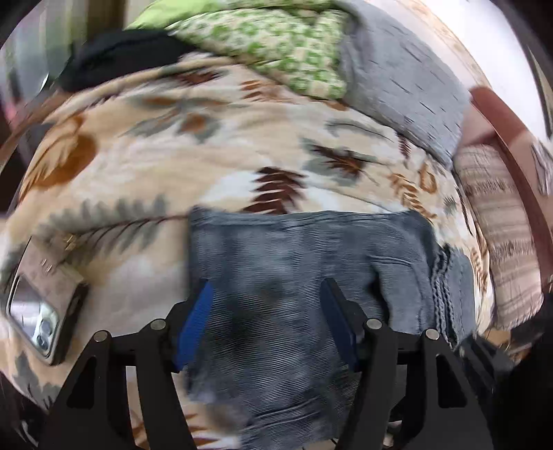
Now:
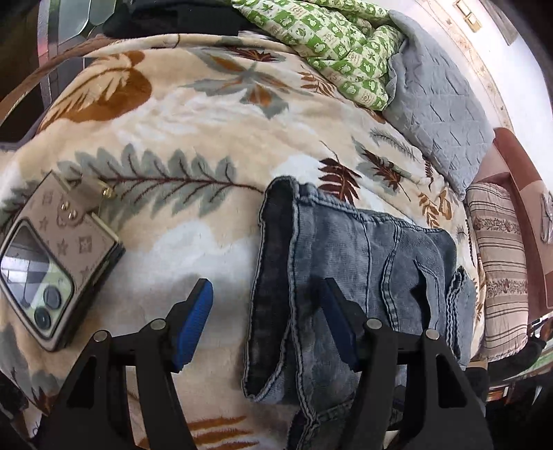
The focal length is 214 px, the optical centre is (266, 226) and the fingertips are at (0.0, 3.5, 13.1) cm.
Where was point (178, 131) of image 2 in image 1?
[120, 180]
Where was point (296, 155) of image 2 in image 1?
[228, 174]
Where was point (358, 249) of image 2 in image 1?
[278, 258]
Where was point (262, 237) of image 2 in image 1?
[189, 261]
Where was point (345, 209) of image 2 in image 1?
[259, 222]
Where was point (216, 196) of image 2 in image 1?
[152, 232]
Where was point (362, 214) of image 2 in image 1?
[287, 221]
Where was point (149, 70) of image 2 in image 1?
[92, 129]
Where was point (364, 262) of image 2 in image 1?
[287, 270]
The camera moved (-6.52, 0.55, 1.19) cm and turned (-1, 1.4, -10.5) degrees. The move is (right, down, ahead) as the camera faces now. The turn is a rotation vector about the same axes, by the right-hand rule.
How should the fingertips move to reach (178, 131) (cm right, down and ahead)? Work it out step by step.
Same point in image 1: (120, 180)
Lens distortion: too large to triangulate
Depth: about 16.0 cm
Right of the camera: about -7.5 cm
Down from the camera: about -8.2 cm
Offset = (right, down, depth) - fingertips = (-7.5, -8.2, 16.0) - (0.0, 3.5, 13.1) = (-7.5, -11.7, 2.9) cm
Between the fingers? no
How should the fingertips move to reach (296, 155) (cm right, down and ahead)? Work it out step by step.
Same point in image 1: (228, 174)
Lens distortion: small
Without the rotation = (228, 174) rotated by (1, -1.4, 10.5) degrees = (233, 163)
Parallax in x = 233 - 296 = -63 px
Pixels from centre = 233 - 266 = -33 px
Depth = (focal length * move right - pixels from centre * move ahead) / parallax = (214 * (-6.52) - (-33) * 1.19) / (-63) = (-1395.28 - (-39.27)) / (-63) = -1356.01 / (-63) = 21.5 cm
Right of the camera: about 3.2 cm
Down from the camera: about -7.5 cm
Offset = (right, down, depth) - fingertips = (3.2, -7.5, 21.5) - (0.0, 3.5, 13.1) = (3.2, -11.0, 8.4) cm
Between the fingers? no
